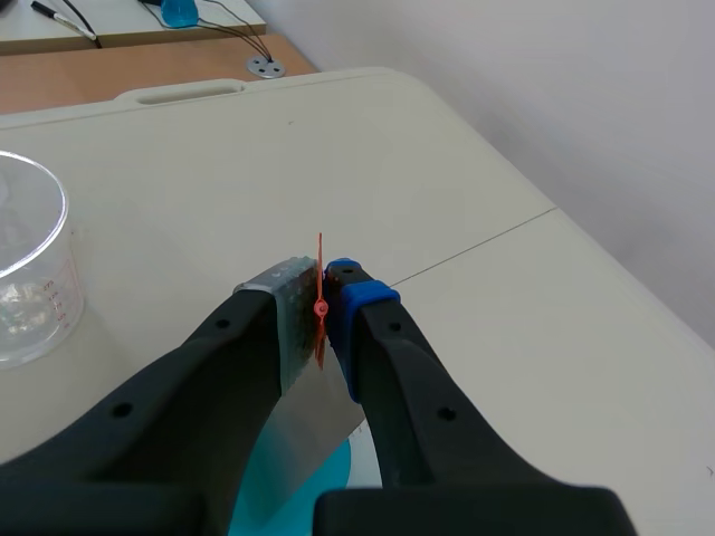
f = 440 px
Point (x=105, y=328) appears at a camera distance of 10.4 inches.
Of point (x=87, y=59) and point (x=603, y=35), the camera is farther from point (x=87, y=59).
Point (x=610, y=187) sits 20.7 inches from the camera.
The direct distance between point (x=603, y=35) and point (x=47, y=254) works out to 21.5 inches.
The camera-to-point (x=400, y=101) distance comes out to 19.5 inches.
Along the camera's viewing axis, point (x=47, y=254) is 7.6 inches out.
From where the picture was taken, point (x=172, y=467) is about 2.6 inches away.
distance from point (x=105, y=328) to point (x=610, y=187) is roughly 21.3 inches
